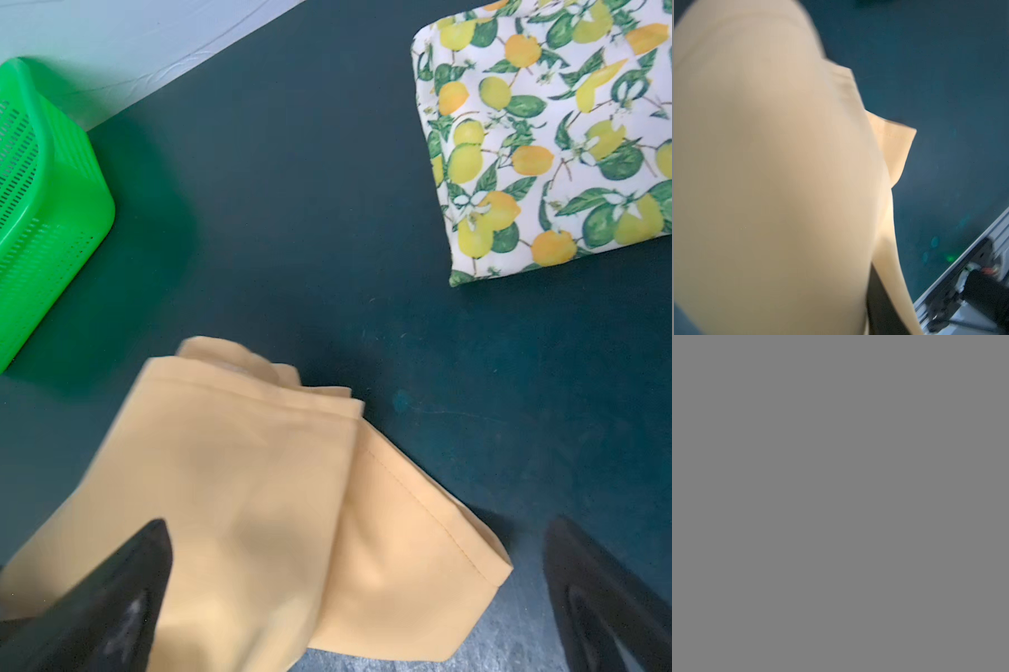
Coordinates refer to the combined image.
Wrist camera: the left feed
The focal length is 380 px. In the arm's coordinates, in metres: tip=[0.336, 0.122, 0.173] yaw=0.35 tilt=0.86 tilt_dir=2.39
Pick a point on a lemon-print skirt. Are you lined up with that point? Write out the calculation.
Lemon-print skirt: at (617, 133)
Where the gripper would land if lowered vertically: (471, 481)
Offset right in the picture ≈ 0.099 m
Offset up in the picture ≈ 0.173 m
Picture right, in the arm's axes = (cos(yaw), sin(yaw)) = (cos(0.35), sin(0.35)) = (0.939, 0.343)
Picture up, in the arm's axes = (-sin(yaw), cos(yaw)) = (-0.343, 0.939)
Move = offset right × picture right + offset up × picture up = 0.099 × (0.939, 0.343) + 0.173 × (-0.343, 0.939) = (0.034, 0.196) m
Target = tip + move = (0.336, 0.122) + (0.034, 0.196) = (0.370, 0.318) m
Distance to move = √(0.034² + 0.196²) = 0.199 m
Lined up (within 0.02 m)? 0.199 ≥ 0.02, so no
